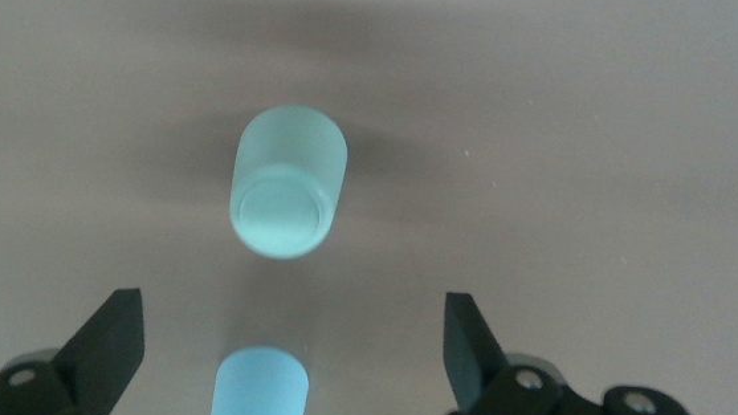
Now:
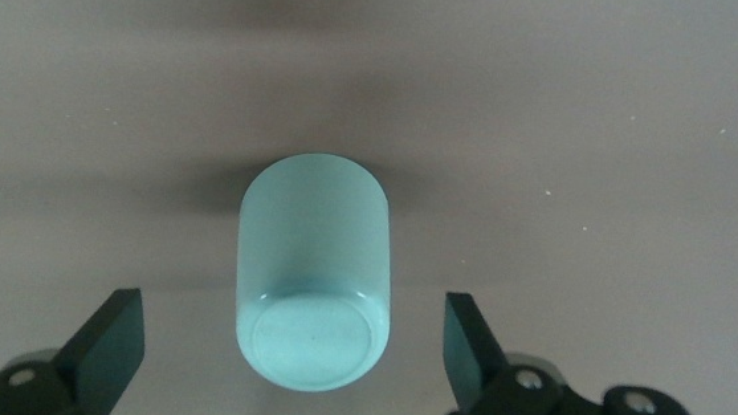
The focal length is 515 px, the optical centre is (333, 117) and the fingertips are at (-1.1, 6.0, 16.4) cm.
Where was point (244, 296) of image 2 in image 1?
[237, 180]
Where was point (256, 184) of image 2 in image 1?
[251, 124]
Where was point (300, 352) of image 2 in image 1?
[272, 223]
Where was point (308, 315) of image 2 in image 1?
[279, 196]
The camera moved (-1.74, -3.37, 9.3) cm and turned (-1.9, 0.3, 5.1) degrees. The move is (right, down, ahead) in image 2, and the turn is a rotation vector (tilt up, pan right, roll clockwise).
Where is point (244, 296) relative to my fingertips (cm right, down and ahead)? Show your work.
In image 1: (237, 180)
Lens distortion: small
With the camera's turn undone = (237, 180) rotated by (1.9, -0.3, -5.1) degrees = (240, 171)
Disparity in y = 171 - 296 = -125 px
Pixels from centre = 171 - 117 = 54 px
Depth = (focal length * move down - pixels from centre * move ahead) / disparity = (515 * (-3.37) - 54 * 9.3) / (-125) = (-1735.55 - 502.2) / (-125) = -2237.75 / (-125) = 17.9 cm
Right of the camera = (x - centre x) * depth / focal length = (244 - 333) * 17.9 / 515 = -3.1 cm
Down from the camera = (y - centre y) * depth / focal length = (296 - 117) * 17.9 / 515 = 6.2 cm
From the fingertips = (right, down, depth) - fingertips = (-3.1, 6.2, 17.9) - (-1.1, 6.0, 16.4) = (-2.0, 0.2, 1.5) cm
If I closed now, would that point be between the fingertips? maybe
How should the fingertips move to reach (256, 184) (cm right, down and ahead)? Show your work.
In image 1: (251, 124)
Lens distortion: small
With the camera's turn undone = (251, 124) rotated by (1.9, -0.3, -5.1) degrees = (248, 114)
Disparity in y = 114 - 184 = -70 px
Pixels from centre = 114 - 117 = -3 px
Depth = (focal length * move down - pixels from centre * move ahead) / disparity = (515 * (-3.37) - (-3) * 9.3) / (-70) = (-1735.55 - (-27.9)) / (-70) = -1707.65 / (-70) = 24.4 cm
Right of the camera = (x - centre x) * depth / focal length = (256 - 333) * 24.4 / 515 = -3.6 cm
Down from the camera = (y - centre y) * depth / focal length = (184 - 117) * 24.4 / 515 = 3.2 cm
From the fingertips = (right, down, depth) - fingertips = (-3.6, 3.2, 24.4) - (-1.1, 6.0, 16.4) = (-2.5, -2.8, 8.0) cm
If I closed now, would that point be between the fingertips? no
